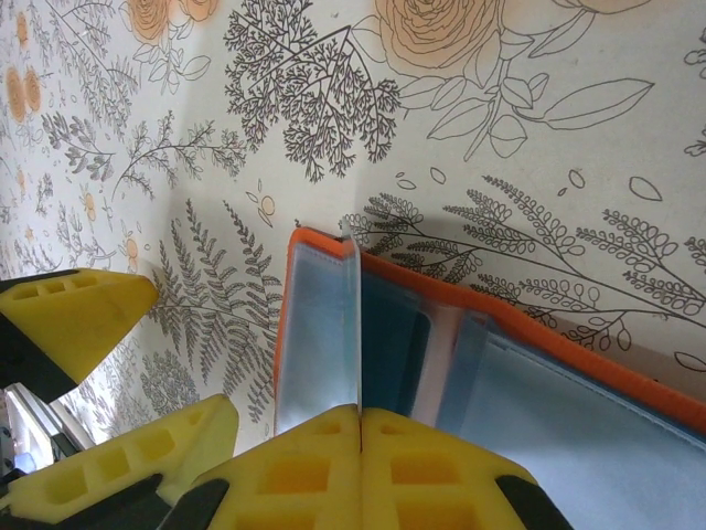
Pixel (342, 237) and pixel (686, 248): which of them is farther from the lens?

Pixel (342, 237).

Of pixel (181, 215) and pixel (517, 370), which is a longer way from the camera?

My answer is pixel (181, 215).

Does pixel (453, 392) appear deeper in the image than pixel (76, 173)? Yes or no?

no

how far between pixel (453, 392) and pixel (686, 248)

Roughly 6.4cm.

